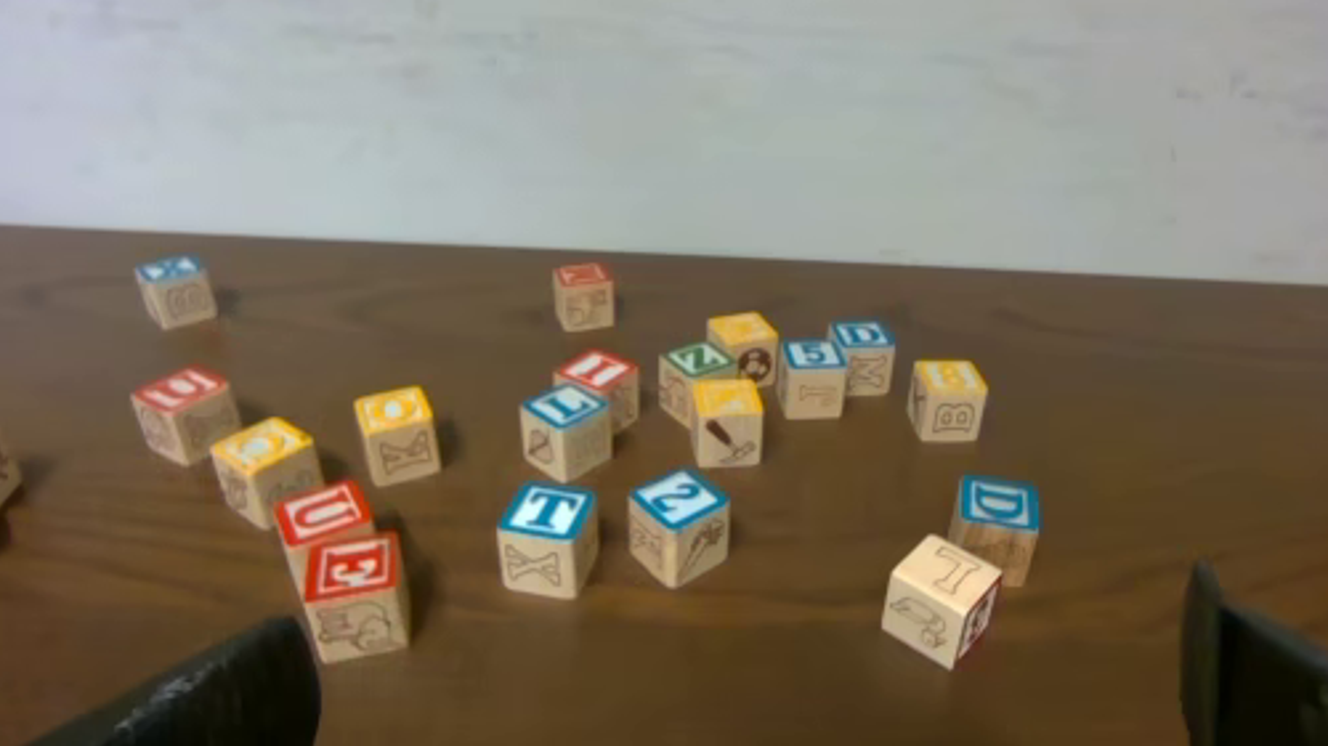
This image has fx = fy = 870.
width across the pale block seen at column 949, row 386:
3.6 cm
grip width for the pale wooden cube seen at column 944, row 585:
3.8 cm
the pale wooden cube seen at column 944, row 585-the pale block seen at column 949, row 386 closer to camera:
the pale wooden cube
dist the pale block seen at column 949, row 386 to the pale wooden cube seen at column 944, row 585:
14.3 cm
